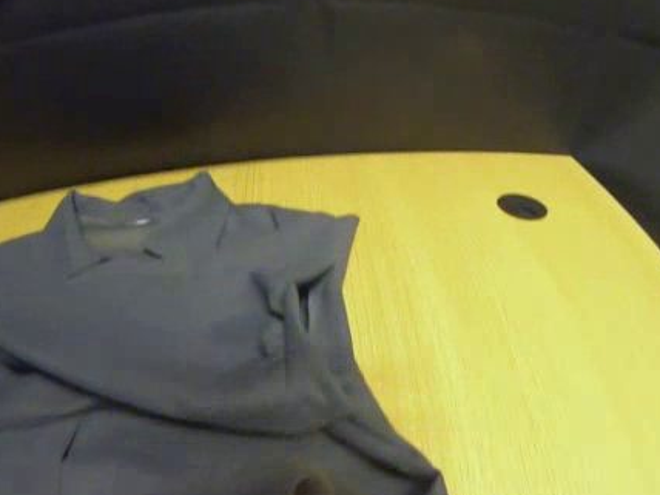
Q1. Estimate the true distance between the shirt at x=136, y=395 and the spot at x=282, y=395. (in inches)
A1. 3.5 inches

Q2. Estimate depth: the spot at x=477, y=30. (in inches)
A2. 18.6 inches

Q3. The spot at x=235, y=457 — depth (inches)?
A3. 10.9 inches

Q4. How far is the shirt at x=136, y=395 from me, looking through this camera (inches)?
A4. 10.6 inches

Q5. Depth ordering question: the spot at x=258, y=299 in front of the spot at x=481, y=57 relative to the camera? Reply YES or NO.
A5. YES

Q6. The spot at x=282, y=395 is how far from the camera (inches)?
A6. 10.7 inches

